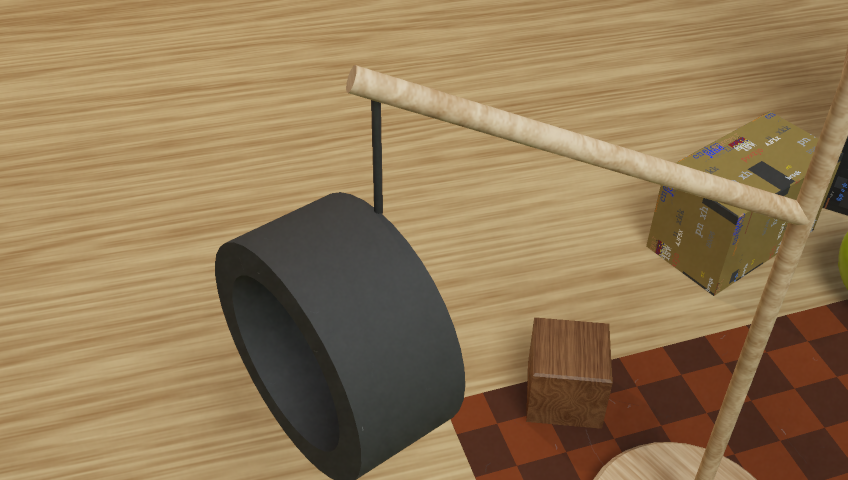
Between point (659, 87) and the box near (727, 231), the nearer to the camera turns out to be the box near (727, 231).
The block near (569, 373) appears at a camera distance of 0.58 metres.
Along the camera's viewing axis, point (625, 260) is 0.73 metres out.
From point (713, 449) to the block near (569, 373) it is 0.11 metres.
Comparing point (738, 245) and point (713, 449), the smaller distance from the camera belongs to point (713, 449).
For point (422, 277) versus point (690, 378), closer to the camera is point (422, 277).
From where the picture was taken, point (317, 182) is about 0.79 metres away.
